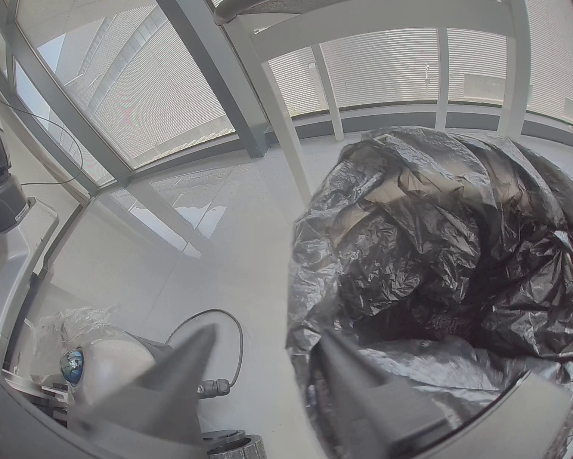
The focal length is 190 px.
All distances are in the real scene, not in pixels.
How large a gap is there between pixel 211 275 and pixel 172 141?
0.93 m

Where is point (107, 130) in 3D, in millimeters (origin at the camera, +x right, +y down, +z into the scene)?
(-1280, -729, 934)

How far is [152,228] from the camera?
72.8cm

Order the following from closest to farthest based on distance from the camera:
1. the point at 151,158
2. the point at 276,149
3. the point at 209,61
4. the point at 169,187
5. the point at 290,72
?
the point at 209,61 → the point at 290,72 → the point at 276,149 → the point at 169,187 → the point at 151,158

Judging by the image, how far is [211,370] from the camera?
32.5cm

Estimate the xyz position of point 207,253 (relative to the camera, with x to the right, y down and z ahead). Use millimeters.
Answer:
(-227, 70, 530)

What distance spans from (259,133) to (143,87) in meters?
0.69

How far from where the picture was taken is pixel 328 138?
2.192ft

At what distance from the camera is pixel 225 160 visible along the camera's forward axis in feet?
2.78

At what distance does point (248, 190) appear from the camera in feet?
2.12

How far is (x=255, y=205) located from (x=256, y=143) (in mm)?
280

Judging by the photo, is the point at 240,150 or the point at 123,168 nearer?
the point at 240,150

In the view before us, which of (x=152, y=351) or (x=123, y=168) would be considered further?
(x=123, y=168)

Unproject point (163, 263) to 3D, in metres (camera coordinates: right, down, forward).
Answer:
(-0.416, 0.118, 0.570)

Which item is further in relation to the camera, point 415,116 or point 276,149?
point 276,149

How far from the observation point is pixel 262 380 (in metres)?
0.29

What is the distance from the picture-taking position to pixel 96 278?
0.67 metres

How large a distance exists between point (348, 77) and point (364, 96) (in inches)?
3.33

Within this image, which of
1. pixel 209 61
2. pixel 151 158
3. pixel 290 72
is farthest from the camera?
pixel 151 158

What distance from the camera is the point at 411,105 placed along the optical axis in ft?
1.74

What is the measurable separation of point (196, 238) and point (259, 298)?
32.5 cm

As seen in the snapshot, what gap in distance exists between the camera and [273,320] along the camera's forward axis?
362 mm

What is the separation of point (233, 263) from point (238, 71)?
66.2cm
